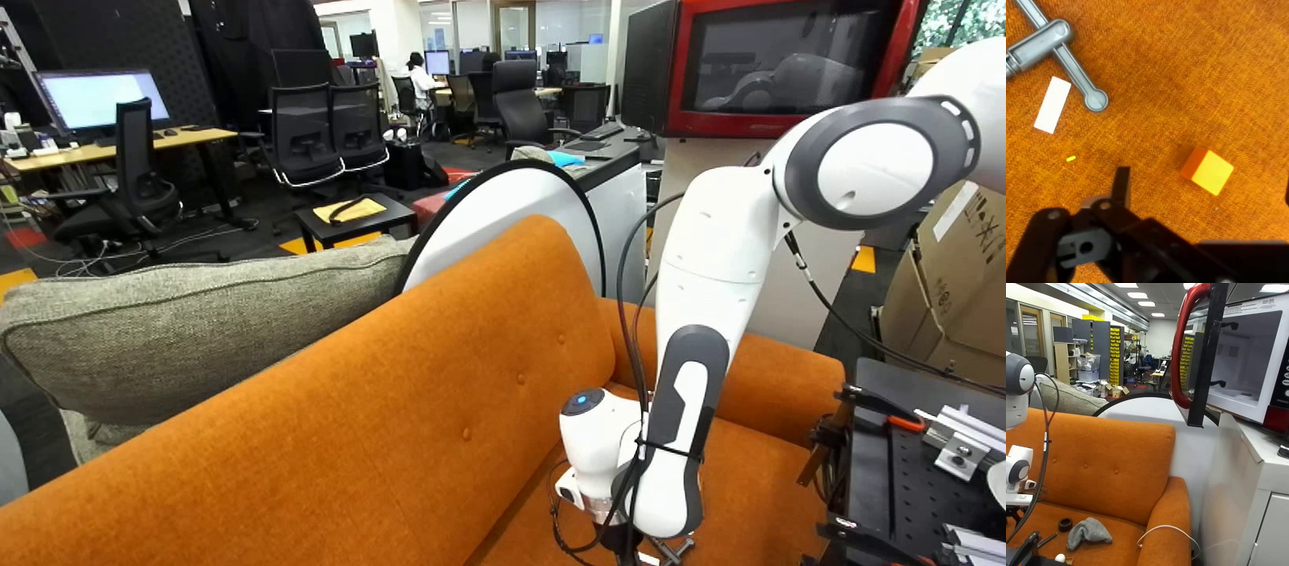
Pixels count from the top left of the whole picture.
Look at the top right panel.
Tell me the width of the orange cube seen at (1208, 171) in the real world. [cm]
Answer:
A grasp on the orange cube seen at (1208, 171) requires a jaw opening of about 3 cm.
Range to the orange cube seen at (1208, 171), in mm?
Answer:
In camera coordinates, the orange cube seen at (1208, 171) has a depth of 204 mm.
